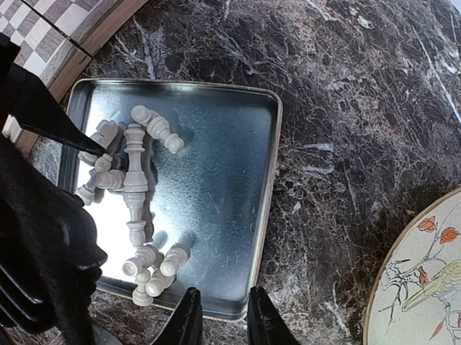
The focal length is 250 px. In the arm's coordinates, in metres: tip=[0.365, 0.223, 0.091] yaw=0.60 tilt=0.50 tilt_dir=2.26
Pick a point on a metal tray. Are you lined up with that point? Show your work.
Metal tray: pixel (210, 203)
Where the gripper would land: (230, 250)
Gap right in the picture: about -0.014 m
Gap up in the picture: about 0.035 m
Picture right, in the arm's axes = (cos(yaw), sin(yaw)) = (cos(0.60), sin(0.60)) = (0.825, 0.565)
Picture up, in the arm's axes = (-sin(yaw), cos(yaw)) = (-0.565, 0.825)
Move = gap right * picture right + gap up * picture up = -0.014 * (0.825, 0.565) + 0.035 * (-0.565, 0.825) = (-0.031, 0.021) m
New position = tip + move = (0.365, 0.223) + (-0.031, 0.021) = (0.334, 0.244) m
Length of the move = sqrt((-0.031)^2 + 0.021^2) = 0.037 m
Lined up (within 0.02 m)? 0.037 >= 0.02, so no
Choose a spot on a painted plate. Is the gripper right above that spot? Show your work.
Painted plate: pixel (415, 298)
Where the gripper would land: (230, 250)
Gap right in the picture: about 0.161 m
Gap up in the picture: about -0.054 m
Picture right, in the arm's axes = (cos(yaw), sin(yaw)) = (cos(0.60), sin(0.60)) = (0.825, 0.565)
Picture up, in the arm's axes = (-sin(yaw), cos(yaw)) = (-0.565, 0.825)
Move = gap right * picture right + gap up * picture up = 0.161 * (0.825, 0.565) + (-0.054) * (-0.565, 0.825) = (0.163, 0.046) m
New position = tip + move = (0.365, 0.223) + (0.163, 0.046) = (0.528, 0.269) m
Length of the move = sqrt(0.163^2 + 0.046^2) = 0.169 m
Lined up (within 0.02 m)? 0.169 >= 0.02, so no
